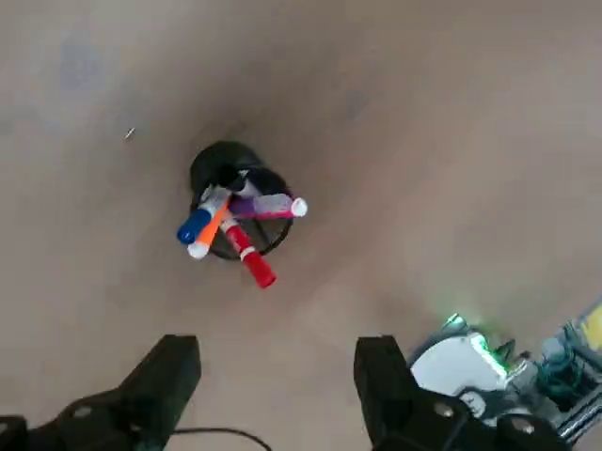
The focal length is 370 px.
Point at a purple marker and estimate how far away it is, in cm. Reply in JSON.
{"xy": [275, 206], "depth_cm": 30.1}
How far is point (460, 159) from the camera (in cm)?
47.7
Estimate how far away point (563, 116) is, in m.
0.50
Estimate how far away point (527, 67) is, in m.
0.45
